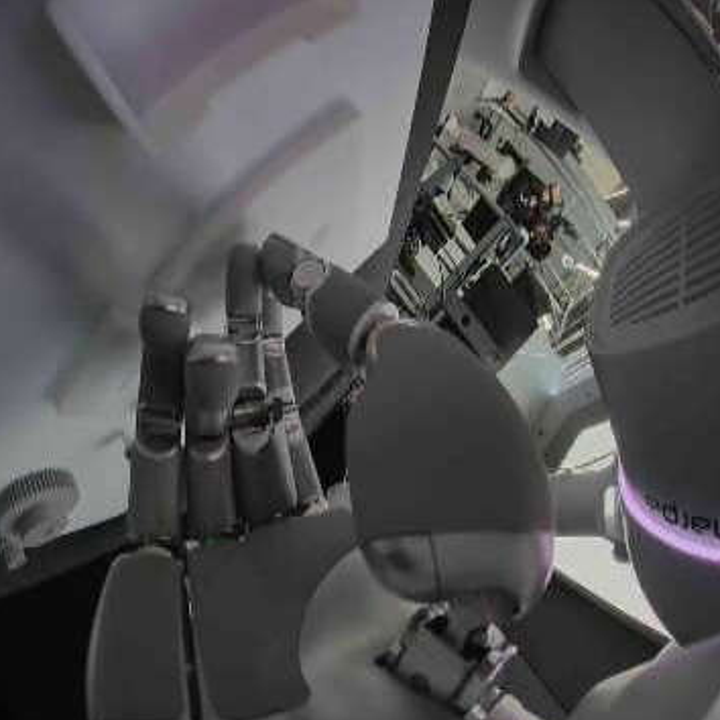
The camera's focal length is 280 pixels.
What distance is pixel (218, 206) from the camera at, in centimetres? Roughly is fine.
9 centimetres
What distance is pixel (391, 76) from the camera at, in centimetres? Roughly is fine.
11 centimetres
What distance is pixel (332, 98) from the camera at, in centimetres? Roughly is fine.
9 centimetres
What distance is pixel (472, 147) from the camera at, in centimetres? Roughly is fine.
194 centimetres
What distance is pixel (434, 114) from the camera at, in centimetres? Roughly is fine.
17 centimetres
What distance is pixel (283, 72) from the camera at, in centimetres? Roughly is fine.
7 centimetres
